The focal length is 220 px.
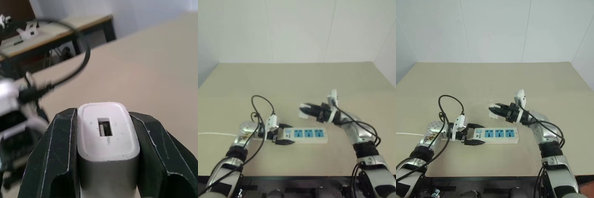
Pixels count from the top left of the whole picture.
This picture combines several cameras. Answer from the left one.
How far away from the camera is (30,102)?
0.623 ft

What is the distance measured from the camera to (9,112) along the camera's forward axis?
16.0 centimetres

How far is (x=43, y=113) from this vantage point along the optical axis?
0.820 ft

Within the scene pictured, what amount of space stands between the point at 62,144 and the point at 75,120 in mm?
18

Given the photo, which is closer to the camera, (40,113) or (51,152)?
(51,152)

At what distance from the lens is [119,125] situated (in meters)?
0.083

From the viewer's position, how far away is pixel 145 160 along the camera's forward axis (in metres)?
0.072

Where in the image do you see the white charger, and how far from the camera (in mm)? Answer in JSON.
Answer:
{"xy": [107, 144], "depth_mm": 75}

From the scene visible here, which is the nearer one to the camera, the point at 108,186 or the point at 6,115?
the point at 108,186

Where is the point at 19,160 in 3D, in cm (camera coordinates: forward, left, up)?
(18.2, 6.9, -5.3)

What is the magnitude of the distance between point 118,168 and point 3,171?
0.148 m

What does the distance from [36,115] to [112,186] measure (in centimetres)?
16.2

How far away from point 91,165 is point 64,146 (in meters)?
0.012

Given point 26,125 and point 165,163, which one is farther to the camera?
point 26,125

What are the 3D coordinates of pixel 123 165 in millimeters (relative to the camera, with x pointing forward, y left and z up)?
(71, -8, -22)

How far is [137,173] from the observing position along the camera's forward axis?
0.077 metres

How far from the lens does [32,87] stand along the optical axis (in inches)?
6.99

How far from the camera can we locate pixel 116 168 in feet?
0.236
